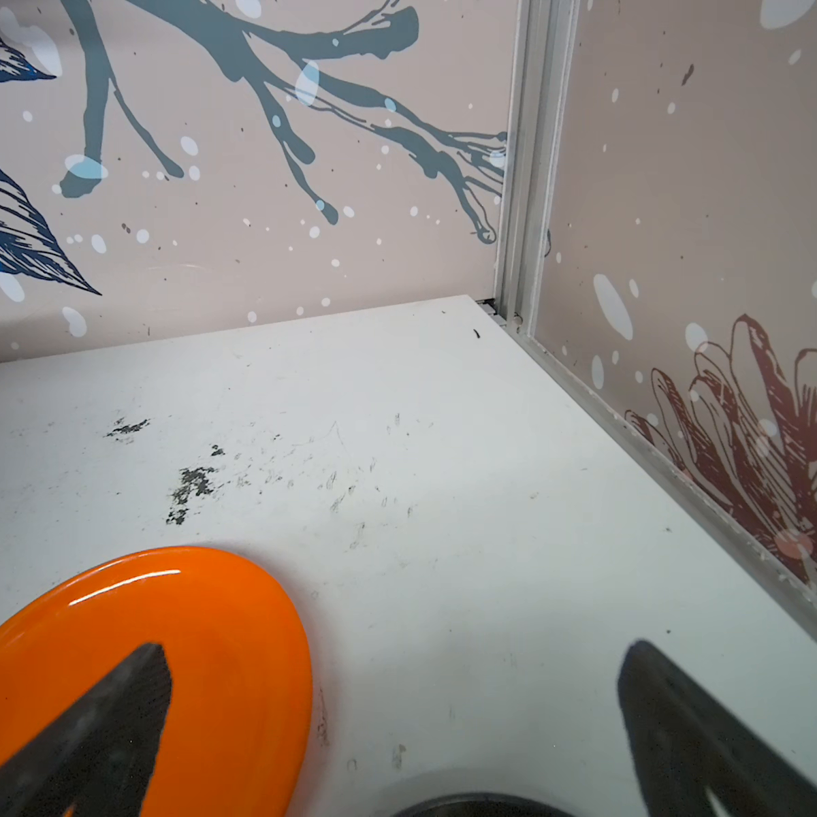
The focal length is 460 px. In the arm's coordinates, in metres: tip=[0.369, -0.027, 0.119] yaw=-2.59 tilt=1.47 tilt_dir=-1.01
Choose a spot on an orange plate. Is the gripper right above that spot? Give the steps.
Orange plate: at (207, 641)
Spot straight below the gripper: below the picture
Offset right in the picture ≈ -0.087 m
Offset up in the picture ≈ 0.069 m
Picture right, in the arm's axes = (cos(yaw), sin(yaw)) = (cos(-2.59), sin(-2.59)) = (-0.852, -0.524)
Picture up, in the arm's axes = (-sin(yaw), cos(yaw)) = (0.524, -0.852)
Move = offset right · picture right + offset up · picture up = -0.087 · (-0.852, -0.524) + 0.069 · (0.524, -0.852) = (0.110, -0.013) m
Target = tip + move = (0.369, -0.027) + (0.110, -0.013) = (0.479, -0.040) m
Distance to move = √(0.110² + (-0.013)²) = 0.111 m
Lined up (within 0.02 m)? 0.111 ≥ 0.02, so no
